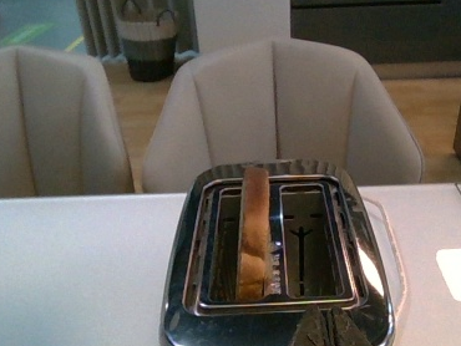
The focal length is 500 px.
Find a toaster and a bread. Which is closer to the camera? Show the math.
Toaster: at (223, 345), depth ≈ 29.0 cm
Bread: at (253, 266), depth ≈ 34.0 cm
Compare the depths: 29.0 < 34.0
Closer: toaster
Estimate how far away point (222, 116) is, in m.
0.907
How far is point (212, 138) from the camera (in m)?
0.908
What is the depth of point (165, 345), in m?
0.300
